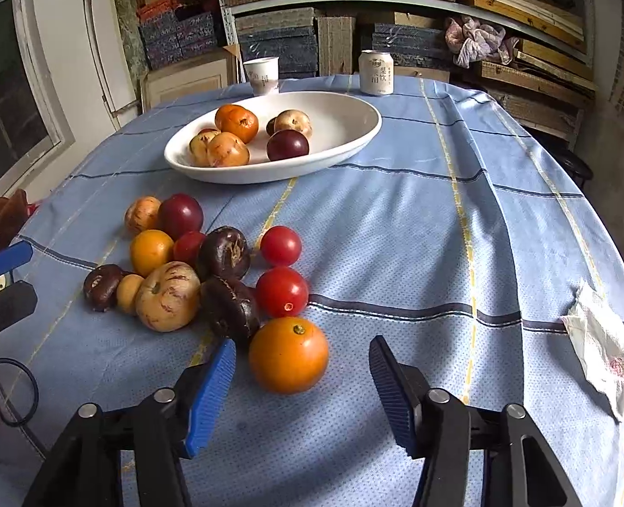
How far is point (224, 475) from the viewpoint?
0.093 metres

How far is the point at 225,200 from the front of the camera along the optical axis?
0.815 feet

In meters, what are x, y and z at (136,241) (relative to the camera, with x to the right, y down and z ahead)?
(-0.127, -0.010, 0.175)

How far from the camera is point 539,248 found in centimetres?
17.7

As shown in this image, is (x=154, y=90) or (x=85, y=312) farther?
(x=154, y=90)

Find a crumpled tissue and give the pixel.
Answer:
(606, 347)

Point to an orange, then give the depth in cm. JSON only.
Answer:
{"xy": [288, 353], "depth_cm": 11.1}

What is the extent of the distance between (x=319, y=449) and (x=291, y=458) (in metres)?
0.014

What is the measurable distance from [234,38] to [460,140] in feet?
4.441

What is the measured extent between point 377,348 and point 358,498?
0.070 m

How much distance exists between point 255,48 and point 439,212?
4.608 ft

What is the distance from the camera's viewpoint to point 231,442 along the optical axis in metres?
0.107

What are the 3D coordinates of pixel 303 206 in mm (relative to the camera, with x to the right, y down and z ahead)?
(-7, -40, 232)

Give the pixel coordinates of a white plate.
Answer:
(360,129)

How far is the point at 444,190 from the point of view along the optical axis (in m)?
0.237

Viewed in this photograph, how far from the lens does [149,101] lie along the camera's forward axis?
1234 millimetres

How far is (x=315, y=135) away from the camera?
32.5 cm

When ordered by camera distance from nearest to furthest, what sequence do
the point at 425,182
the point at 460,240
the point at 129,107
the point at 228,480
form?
the point at 228,480 → the point at 460,240 → the point at 425,182 → the point at 129,107

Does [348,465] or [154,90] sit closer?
[348,465]

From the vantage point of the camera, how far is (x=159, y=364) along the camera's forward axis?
13.8cm
